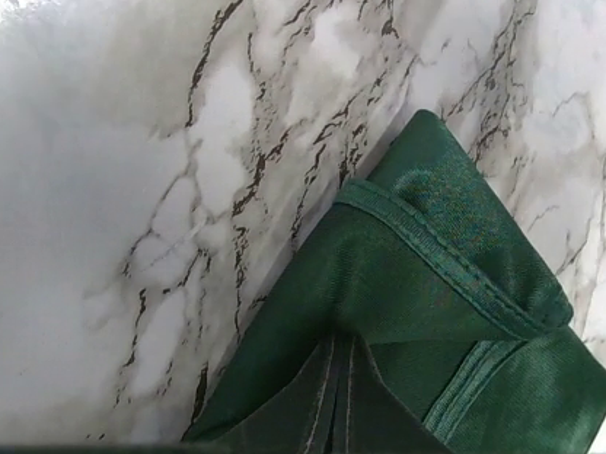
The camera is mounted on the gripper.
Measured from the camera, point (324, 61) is 0.146 m away.
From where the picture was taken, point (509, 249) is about 0.166 m away.
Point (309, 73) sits 0.144 m from the camera.
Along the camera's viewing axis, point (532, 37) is 0.188 m out.
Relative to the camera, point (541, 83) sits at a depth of 0.193 m.
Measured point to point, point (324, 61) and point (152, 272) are 0.066 m apart.
